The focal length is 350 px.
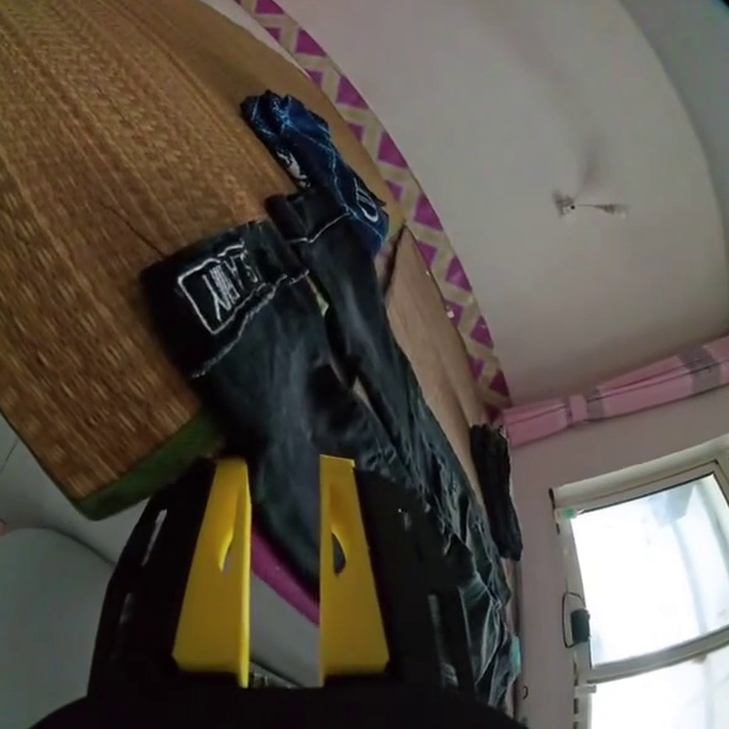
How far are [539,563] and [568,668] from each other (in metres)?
0.68

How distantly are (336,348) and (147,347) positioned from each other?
28.0 centimetres

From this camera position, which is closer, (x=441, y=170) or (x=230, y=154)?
(x=230, y=154)

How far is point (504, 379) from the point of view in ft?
9.32

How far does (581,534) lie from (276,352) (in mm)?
2482

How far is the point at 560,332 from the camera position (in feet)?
8.47

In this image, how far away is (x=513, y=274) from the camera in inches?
95.93

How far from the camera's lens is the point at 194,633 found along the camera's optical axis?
0.05 m

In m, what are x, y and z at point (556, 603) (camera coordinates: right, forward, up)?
(1.225, 1.601, -1.283)

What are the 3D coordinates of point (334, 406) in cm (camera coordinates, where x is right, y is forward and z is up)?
(-3.5, 41.8, -4.9)

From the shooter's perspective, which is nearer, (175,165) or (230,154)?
(175,165)

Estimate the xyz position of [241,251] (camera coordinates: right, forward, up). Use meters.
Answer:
(-0.095, 0.274, 0.096)

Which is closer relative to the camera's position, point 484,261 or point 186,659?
point 186,659

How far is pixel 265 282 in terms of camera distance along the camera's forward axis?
313mm

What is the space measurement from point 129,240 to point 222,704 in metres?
0.27

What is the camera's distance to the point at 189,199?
30.0 cm

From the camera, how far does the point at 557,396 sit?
9.176 ft

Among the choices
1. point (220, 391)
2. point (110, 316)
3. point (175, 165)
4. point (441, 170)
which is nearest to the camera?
point (110, 316)

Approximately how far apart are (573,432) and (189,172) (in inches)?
111.25

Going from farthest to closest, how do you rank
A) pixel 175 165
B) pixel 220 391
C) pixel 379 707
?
1. pixel 175 165
2. pixel 220 391
3. pixel 379 707

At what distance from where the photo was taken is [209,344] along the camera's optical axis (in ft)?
0.72

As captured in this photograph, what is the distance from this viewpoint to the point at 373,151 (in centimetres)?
211.9

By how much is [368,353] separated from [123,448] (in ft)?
1.26
